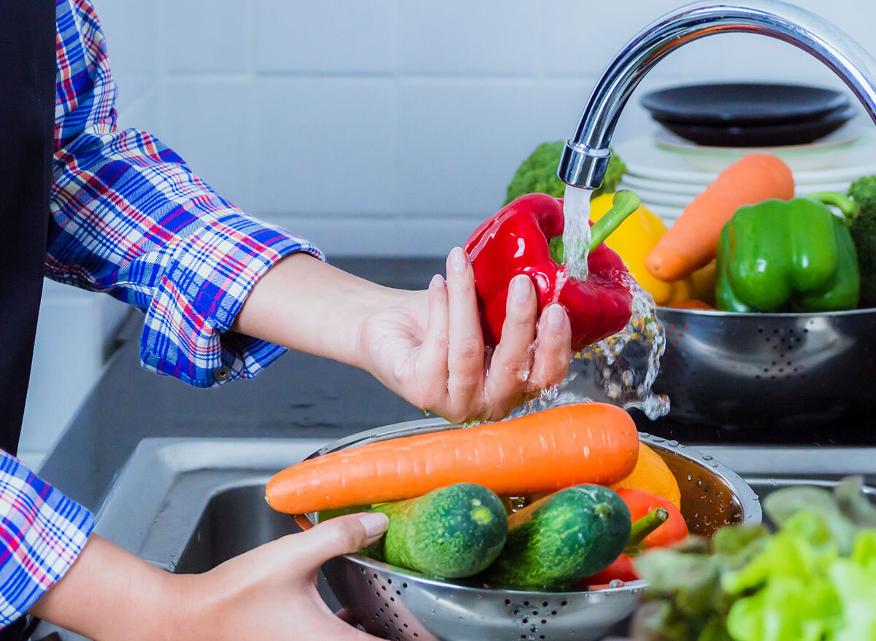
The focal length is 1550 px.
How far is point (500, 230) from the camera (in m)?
0.792
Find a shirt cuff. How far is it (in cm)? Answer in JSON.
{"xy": [214, 301], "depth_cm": 89.1}
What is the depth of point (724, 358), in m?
0.931
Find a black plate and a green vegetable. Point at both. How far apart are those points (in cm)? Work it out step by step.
Black plate: at (742, 103), depth ~ 124.3 cm
Green vegetable: at (562, 540), depth ~ 68.5 cm
Gap across the image ~ 33.1 cm
Depth gap = 124.3 - 68.5 = 55.8 cm
Distance = sqrt(gap across the image**2 + depth gap**2) = sqrt(33.1**2 + 55.8**2) = 64.9 cm
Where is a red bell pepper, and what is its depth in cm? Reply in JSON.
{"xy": [549, 274], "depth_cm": 77.9}
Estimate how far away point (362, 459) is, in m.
0.792
